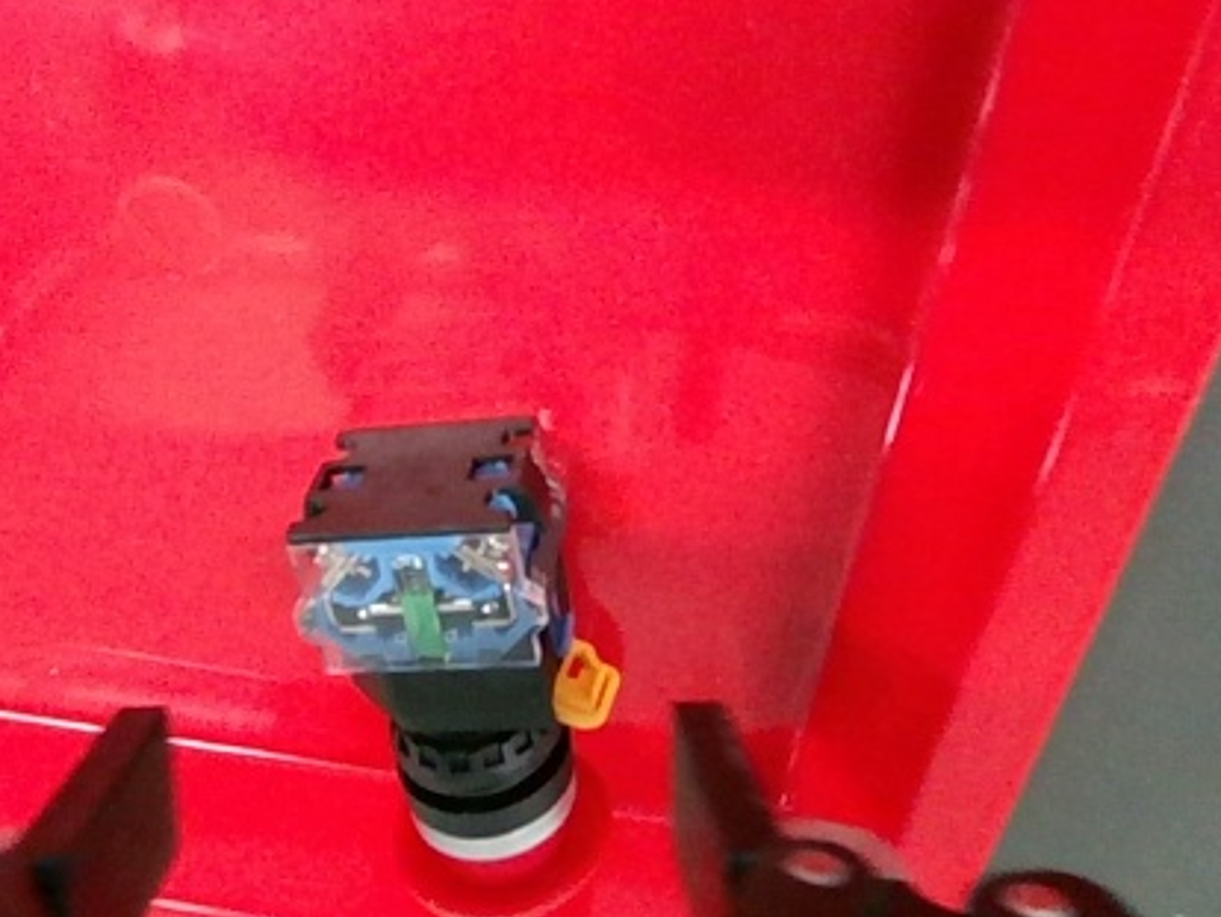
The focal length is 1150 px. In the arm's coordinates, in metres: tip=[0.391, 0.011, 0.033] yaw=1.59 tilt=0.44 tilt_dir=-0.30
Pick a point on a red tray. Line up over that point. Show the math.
Red tray: at (1077, 240)
Where the gripper would land: (438, 739)
Error right in the picture ~ 0.077 m
Error up in the picture ~ 0.083 m
Picture right, in the arm's axes = (cos(yaw), sin(yaw)) = (cos(1.59), sin(1.59)) = (-0.019, 1.000)
Picture up, in the arm's axes = (-sin(yaw), cos(yaw)) = (-1.000, -0.019)
Move = error right * picture right + error up * picture up = 0.077 * (-0.019, 1.000) + 0.083 * (-1.000, -0.019) = (-0.084, 0.075) m
Target = tip + move = (0.391, 0.011) + (-0.084, 0.075) = (0.307, 0.086) m
Distance to move = sqrt((-0.084)**2 + 0.075**2) = 0.113 m
Already lined up (within 0.02 m)? 0.113 >= 0.02, so no
